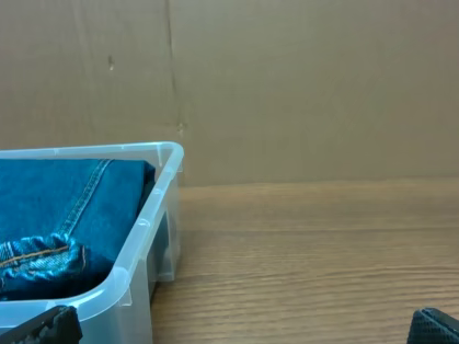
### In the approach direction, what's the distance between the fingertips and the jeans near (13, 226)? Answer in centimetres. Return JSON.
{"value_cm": 18.1}

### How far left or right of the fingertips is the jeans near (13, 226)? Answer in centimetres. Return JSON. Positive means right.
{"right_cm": -19.1}

